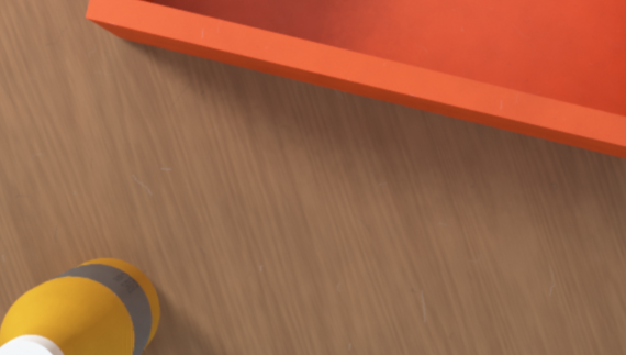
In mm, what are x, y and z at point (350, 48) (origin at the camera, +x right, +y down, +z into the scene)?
(21, -72, 783)

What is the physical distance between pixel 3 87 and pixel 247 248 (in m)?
0.163

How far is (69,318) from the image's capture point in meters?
0.618

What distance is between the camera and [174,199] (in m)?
0.787

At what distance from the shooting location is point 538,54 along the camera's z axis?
0.783 m

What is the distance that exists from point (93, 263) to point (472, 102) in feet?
0.746

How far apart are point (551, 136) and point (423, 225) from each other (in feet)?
0.307

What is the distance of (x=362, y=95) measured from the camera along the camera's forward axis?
775mm

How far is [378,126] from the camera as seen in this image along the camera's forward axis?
0.787m

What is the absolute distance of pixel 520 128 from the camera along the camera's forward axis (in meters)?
0.729

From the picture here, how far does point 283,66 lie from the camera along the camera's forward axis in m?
0.679

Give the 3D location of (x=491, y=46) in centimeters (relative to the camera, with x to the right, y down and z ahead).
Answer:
(10.0, -7.4, 78.3)

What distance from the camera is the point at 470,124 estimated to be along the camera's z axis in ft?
2.581

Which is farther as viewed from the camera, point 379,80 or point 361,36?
point 361,36

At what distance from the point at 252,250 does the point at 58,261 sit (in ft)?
0.356

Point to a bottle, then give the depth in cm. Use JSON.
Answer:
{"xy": [71, 337], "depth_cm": 60.2}
